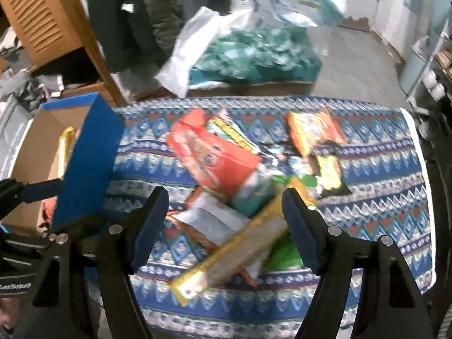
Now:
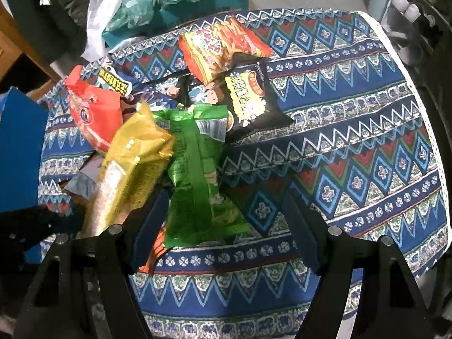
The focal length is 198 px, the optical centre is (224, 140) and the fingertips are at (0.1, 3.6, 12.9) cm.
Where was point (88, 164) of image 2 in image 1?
[198, 200]
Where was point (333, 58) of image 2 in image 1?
[379, 150]
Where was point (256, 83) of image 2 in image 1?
[337, 166]
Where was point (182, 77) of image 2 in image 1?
[285, 147]
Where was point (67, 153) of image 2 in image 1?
[160, 180]
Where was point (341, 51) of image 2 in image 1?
[386, 145]
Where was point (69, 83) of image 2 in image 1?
[189, 123]
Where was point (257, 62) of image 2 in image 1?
[335, 147]
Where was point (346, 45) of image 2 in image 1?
[389, 140]
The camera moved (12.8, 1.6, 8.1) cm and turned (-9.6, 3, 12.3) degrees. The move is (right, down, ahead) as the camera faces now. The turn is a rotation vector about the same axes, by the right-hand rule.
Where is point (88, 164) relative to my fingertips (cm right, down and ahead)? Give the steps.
In image 1: (198, 200)
Lens distortion: too large to triangulate
Depth: about 19.2 cm
Right of the camera: about -16.0 cm
Down from the camera: about 2.8 cm
From the fingertips = (right, down, depth) - fingertips = (-16.0, 2.8, 19.2) - (0.1, 3.6, 12.9) = (-16.1, -0.8, 6.3) cm
Between the fingers? no
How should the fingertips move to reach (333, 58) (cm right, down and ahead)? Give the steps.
In image 1: (379, 150)
Lens distortion: too large to triangulate
Depth: about 22.2 cm
Right of the camera: about 14.7 cm
Down from the camera: about -11.1 cm
From the fingertips = (right, down, depth) - fingertips = (14.7, -11.1, 22.2) - (0.1, 3.6, 12.9) = (14.6, -14.7, 9.3) cm
Between the fingers? no
